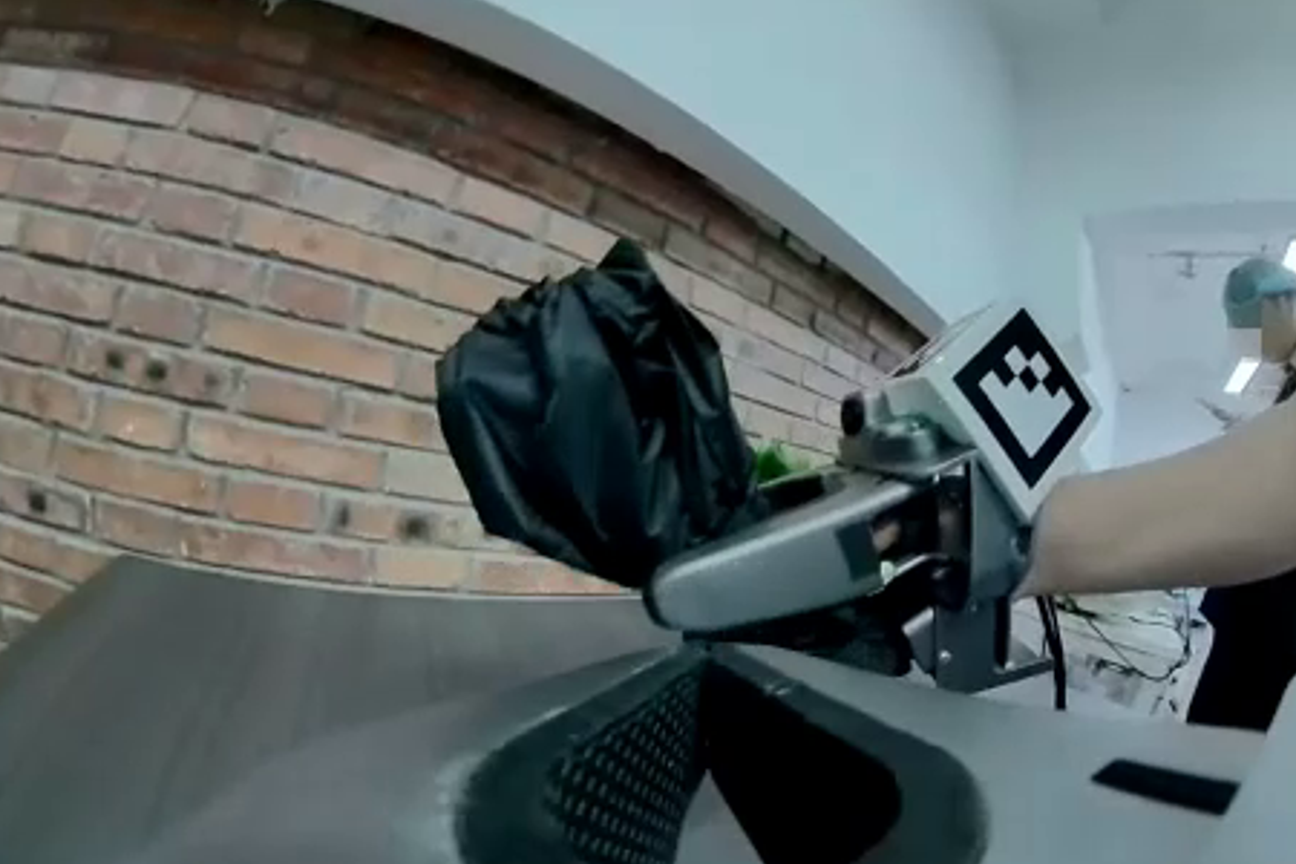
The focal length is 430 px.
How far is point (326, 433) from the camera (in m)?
0.410
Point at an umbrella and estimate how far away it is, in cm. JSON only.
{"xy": [597, 430], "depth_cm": 13.7}
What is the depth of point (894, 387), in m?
0.179
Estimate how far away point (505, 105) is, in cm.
47.5
